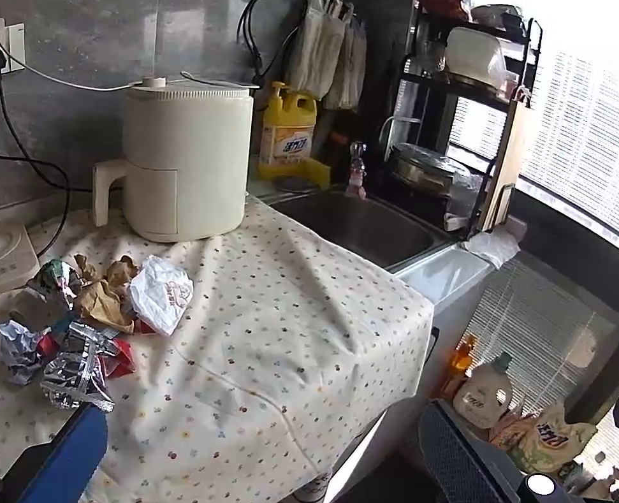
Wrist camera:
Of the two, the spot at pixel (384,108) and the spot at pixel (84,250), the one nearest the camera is the spot at pixel (84,250).
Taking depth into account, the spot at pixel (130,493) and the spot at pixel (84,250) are seventeen inches apart.
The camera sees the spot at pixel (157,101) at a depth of twenty inches.
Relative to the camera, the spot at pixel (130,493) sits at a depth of ten inches.
